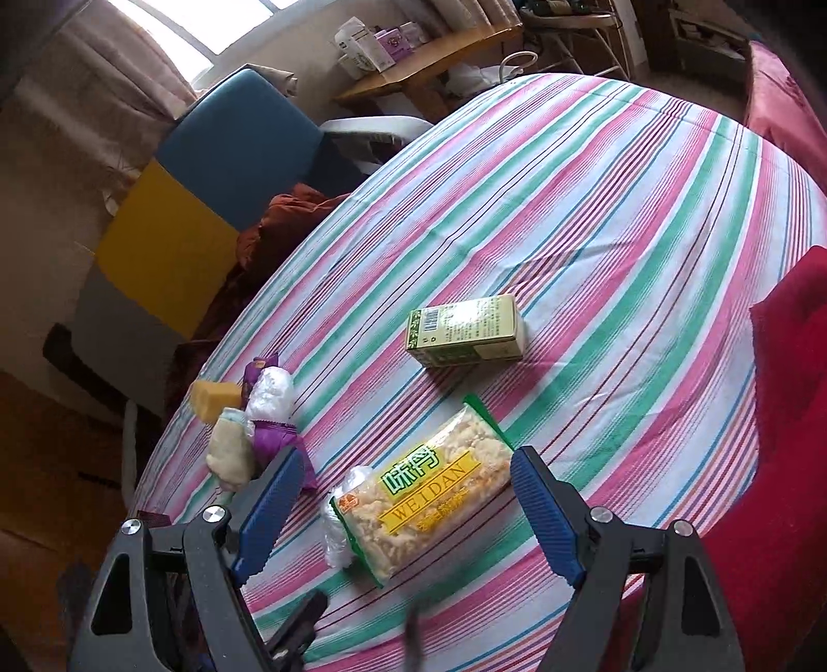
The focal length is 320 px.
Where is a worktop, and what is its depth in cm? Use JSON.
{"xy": [621, 217], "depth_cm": 18.7}
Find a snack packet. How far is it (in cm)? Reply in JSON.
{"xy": [429, 497], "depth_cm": 15.0}
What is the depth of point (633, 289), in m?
0.166
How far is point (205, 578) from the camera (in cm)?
4.7
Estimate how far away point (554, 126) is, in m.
0.263
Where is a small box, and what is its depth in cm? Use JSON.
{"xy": [465, 331], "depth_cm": 18.5}
